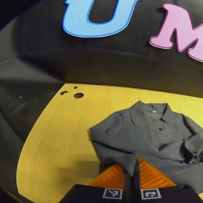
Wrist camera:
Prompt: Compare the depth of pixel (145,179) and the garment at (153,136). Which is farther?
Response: garment at (153,136)

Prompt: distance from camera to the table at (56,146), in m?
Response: 0.346

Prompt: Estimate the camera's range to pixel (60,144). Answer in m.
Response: 0.354

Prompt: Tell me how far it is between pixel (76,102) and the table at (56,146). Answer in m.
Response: 0.279

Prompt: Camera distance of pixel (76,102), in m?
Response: 0.566

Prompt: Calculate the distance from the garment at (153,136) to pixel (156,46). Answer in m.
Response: 0.419

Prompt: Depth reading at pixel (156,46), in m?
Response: 0.368

